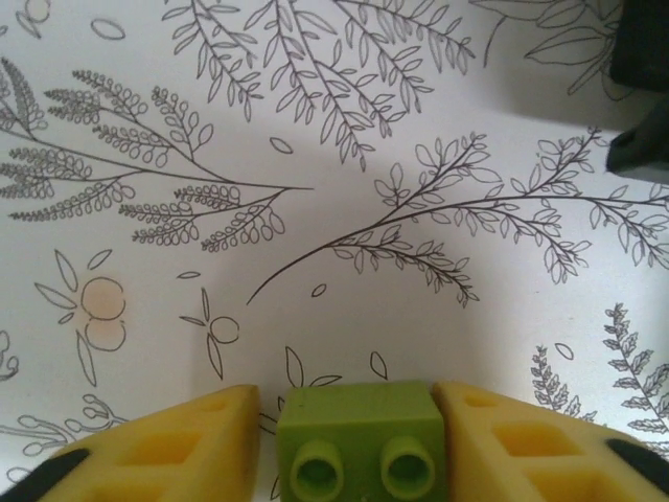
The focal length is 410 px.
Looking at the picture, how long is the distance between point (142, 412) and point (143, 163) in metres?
0.06

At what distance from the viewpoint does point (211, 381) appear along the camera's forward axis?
3.73 inches

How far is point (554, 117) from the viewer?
91 mm

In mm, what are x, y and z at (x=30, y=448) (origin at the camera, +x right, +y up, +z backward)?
(-73, -47, -96)

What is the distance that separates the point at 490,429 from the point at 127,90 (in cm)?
10.3

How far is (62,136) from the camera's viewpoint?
9.3 cm

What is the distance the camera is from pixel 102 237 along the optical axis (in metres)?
0.09

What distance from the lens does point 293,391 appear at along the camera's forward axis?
0.302ft

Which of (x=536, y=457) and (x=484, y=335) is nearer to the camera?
(x=536, y=457)

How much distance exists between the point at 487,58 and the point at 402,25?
0.066 ft

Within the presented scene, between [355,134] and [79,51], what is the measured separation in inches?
2.59

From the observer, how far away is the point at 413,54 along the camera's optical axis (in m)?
0.09

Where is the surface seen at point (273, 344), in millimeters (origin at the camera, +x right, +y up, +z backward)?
(-15, -21, -94)

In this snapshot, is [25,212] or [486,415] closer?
[486,415]

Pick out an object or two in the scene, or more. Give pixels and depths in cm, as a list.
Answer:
- green lego (361, 424): 7.6 cm

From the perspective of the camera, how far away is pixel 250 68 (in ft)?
0.30

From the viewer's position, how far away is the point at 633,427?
93 millimetres

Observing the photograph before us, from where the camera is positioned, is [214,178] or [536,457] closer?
[536,457]
